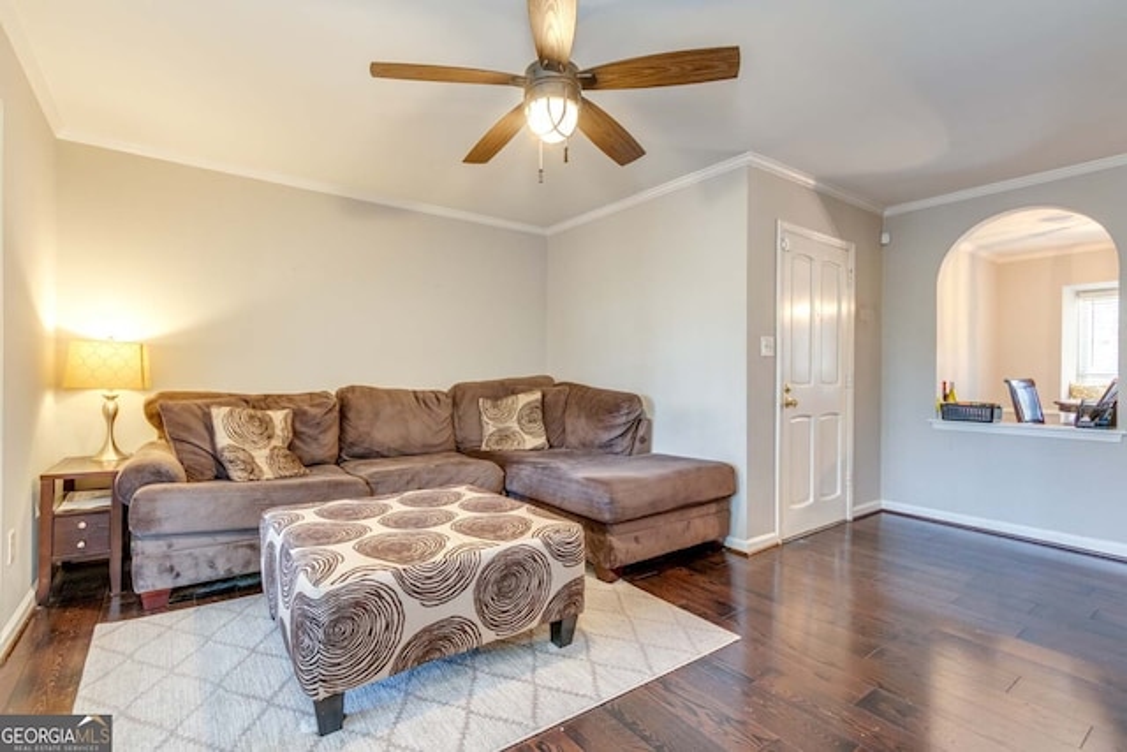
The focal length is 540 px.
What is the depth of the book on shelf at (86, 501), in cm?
272.1
